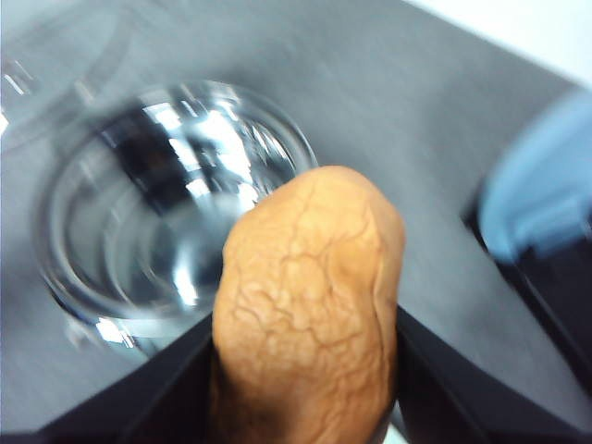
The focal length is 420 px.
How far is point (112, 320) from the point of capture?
303 millimetres

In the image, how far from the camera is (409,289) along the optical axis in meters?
0.440

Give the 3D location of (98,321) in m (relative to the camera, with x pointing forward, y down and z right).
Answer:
(0.311, 0.074, -0.152)

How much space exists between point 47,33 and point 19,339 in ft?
1.577

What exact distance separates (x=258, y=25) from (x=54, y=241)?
45.7 cm

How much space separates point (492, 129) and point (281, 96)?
278 mm

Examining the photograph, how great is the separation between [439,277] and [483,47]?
365 millimetres

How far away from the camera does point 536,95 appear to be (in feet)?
1.832

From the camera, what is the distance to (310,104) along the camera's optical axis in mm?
565

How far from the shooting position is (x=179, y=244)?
17.52 inches

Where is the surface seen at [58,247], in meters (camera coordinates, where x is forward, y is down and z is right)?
(0.342, 0.022, -0.199)

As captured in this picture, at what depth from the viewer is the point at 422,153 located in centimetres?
52.0

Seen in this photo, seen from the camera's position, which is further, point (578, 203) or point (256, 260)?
point (578, 203)

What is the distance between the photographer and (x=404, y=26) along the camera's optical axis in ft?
2.071

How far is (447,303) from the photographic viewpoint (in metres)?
0.432

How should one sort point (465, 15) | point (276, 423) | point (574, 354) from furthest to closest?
point (465, 15) → point (574, 354) → point (276, 423)

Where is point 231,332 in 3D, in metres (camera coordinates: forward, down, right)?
(0.097, 0.026, -0.017)

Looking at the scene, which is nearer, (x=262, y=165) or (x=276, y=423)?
(x=276, y=423)

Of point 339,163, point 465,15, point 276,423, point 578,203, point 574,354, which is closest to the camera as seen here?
point 276,423

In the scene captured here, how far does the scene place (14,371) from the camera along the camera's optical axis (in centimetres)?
41.3

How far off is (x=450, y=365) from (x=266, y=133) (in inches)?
12.79

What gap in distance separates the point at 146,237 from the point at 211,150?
0.114 metres

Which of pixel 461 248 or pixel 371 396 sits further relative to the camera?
pixel 461 248
